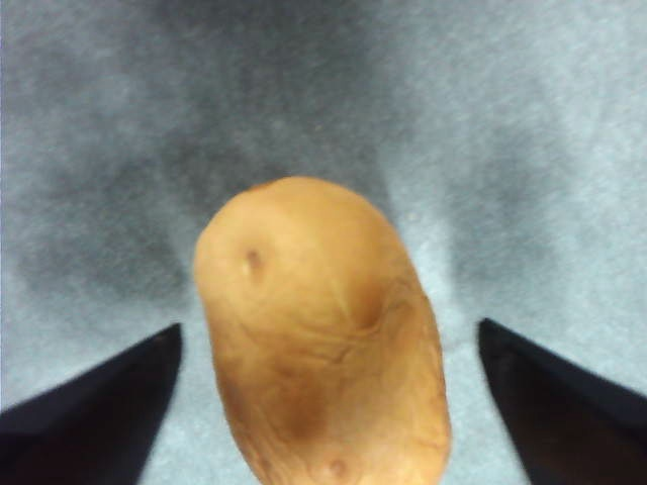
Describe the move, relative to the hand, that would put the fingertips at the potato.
Left 0.1 cm, up 1.9 cm and back 3.0 cm.

